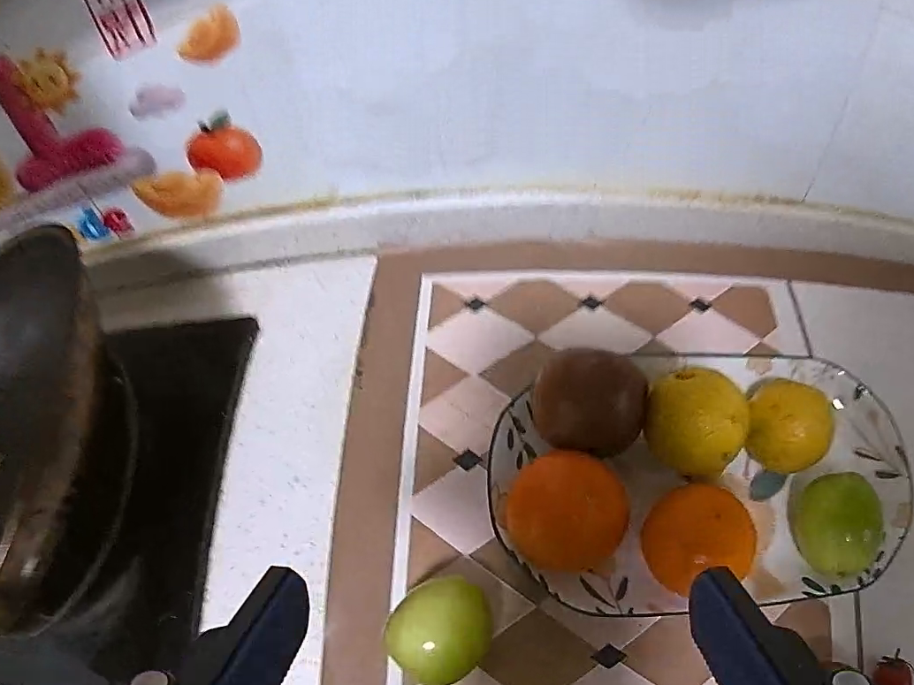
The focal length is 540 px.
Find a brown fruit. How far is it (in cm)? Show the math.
Position in the image: (588, 397)
Edge pixels: (533, 389), (645, 412)
Apparent size = √((645 - 533)² + (412 - 389)²) = 114 px
True size ≈ 6.0 cm
Depth = focal length × true size / apparent size = 540 × 6.0 / 114 = 28.4 cm
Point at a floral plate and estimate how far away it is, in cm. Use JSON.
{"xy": [868, 445], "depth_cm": 30.1}
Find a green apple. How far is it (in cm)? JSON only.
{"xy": [440, 628], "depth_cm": 24.5}
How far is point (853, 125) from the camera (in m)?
0.280
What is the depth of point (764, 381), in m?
0.319
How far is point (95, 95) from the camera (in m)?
0.249
